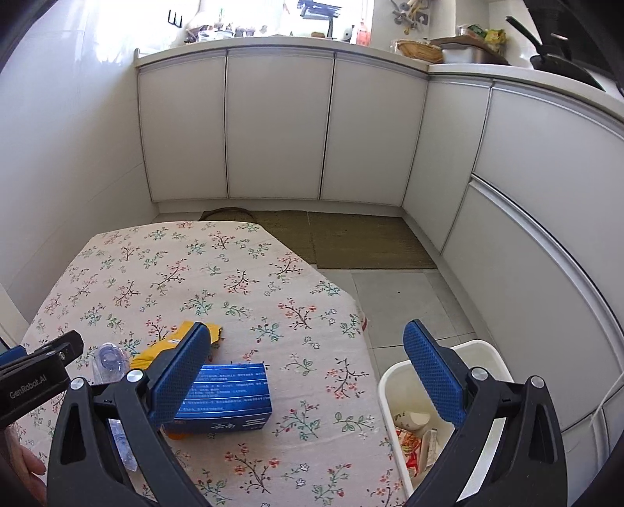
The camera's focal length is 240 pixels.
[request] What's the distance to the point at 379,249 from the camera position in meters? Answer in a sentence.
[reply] The camera is 0.928 m from the point at 379,249.
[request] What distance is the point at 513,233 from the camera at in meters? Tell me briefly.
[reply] 0.439 m.
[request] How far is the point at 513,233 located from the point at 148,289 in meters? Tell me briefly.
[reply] roughly 0.792 m
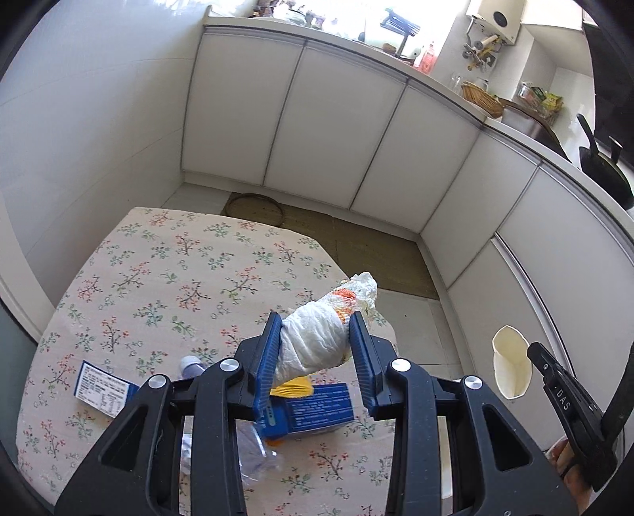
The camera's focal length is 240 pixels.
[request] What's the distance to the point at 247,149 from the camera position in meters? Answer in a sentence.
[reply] The camera is 0.894 m from the point at 247,149.
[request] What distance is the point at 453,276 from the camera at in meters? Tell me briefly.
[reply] 0.879 m.
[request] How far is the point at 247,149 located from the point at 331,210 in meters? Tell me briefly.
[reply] roughly 0.470 m
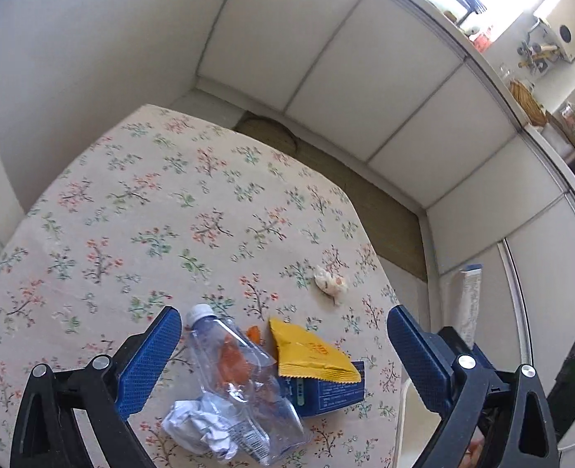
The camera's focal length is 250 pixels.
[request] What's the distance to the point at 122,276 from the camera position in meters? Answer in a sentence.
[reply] The camera is 0.244 m from the point at 122,276.
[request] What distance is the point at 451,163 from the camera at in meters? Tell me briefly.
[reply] 0.898 m.
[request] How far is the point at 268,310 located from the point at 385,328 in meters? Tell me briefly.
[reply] roughly 0.213 m
